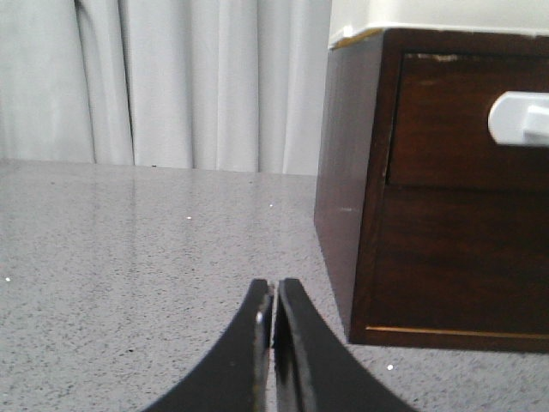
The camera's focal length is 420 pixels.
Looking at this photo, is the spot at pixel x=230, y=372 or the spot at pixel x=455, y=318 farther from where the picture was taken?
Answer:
Of the spot at pixel x=230, y=372 and the spot at pixel x=455, y=318, the more remote from the camera is the spot at pixel x=455, y=318.
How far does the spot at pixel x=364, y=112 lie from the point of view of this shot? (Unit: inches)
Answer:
The distance between the camera and the spot at pixel x=364, y=112 comes out to 11.4 inches.
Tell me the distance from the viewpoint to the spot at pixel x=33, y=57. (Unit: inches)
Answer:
The z-distance from the camera to the spot at pixel x=33, y=57 is 29.3 inches.
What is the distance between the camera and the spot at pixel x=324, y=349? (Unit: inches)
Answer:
Measured from the camera, the spot at pixel x=324, y=349 is 3.1 inches away.
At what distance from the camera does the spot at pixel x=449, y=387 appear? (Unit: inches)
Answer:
Looking through the camera, the spot at pixel x=449, y=387 is about 10.5 inches away.
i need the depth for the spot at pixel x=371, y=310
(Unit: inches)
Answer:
Looking through the camera, the spot at pixel x=371, y=310 is about 11.7 inches away.
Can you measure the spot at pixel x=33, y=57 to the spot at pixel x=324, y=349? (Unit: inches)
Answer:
A string stretched from the spot at pixel x=33, y=57 to the spot at pixel x=324, y=349 would measure 32.8 inches.
